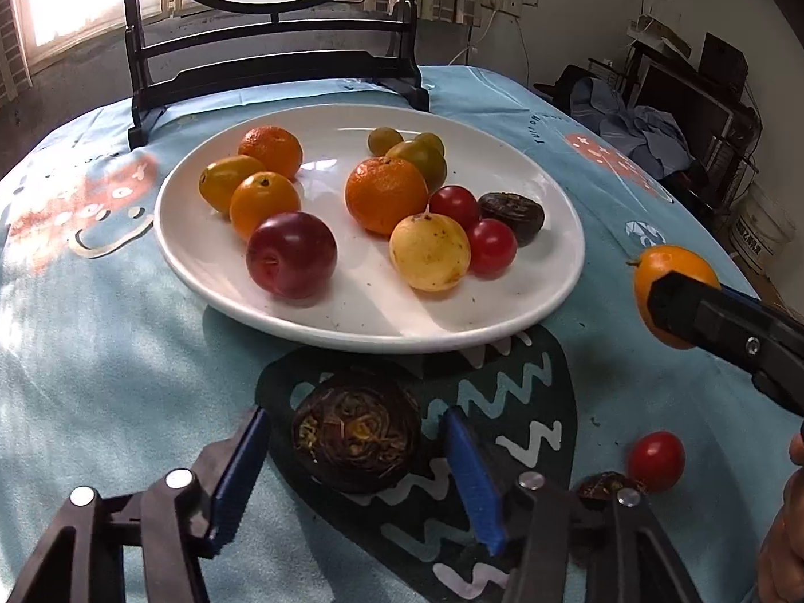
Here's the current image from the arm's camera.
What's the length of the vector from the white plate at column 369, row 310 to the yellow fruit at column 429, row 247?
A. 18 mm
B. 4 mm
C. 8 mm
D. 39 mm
D
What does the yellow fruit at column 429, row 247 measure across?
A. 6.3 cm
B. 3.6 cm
B
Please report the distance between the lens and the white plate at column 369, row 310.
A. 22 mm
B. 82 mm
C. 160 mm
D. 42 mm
C
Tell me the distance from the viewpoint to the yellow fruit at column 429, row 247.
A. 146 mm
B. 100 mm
A
